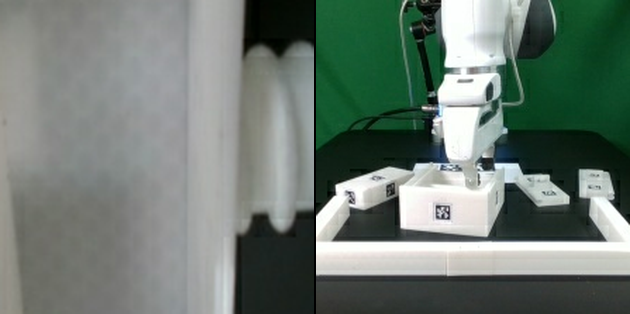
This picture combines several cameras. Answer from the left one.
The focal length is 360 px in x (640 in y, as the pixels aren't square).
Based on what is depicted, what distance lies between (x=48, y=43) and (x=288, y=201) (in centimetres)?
7.2

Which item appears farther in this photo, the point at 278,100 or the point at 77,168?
the point at 77,168

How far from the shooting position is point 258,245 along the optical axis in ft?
0.417

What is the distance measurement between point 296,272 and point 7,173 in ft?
0.335

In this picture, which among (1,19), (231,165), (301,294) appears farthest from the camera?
(301,294)

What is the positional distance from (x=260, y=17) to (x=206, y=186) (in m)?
0.036

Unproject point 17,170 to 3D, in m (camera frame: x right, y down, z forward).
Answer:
(-0.046, 0.003, 0.116)

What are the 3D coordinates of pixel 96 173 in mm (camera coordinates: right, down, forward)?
(-20, 3, 118)

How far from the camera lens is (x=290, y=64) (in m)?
0.088

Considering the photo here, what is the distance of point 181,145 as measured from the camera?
117mm

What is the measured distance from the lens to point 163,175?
0.119 meters

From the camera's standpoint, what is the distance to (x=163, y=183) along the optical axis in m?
0.120

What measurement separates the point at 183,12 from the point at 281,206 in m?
0.044

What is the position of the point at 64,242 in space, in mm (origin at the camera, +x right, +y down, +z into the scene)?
(-32, 17, 122)

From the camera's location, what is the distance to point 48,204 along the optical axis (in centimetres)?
11.9

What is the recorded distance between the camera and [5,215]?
4.52 inches

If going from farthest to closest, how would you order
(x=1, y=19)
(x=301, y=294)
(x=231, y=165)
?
1. (x=301, y=294)
2. (x=1, y=19)
3. (x=231, y=165)

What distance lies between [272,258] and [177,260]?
3.3 centimetres

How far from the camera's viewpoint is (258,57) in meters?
0.088

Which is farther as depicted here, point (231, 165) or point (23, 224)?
point (23, 224)

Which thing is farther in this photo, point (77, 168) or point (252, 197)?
point (77, 168)

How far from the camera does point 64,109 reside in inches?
4.43
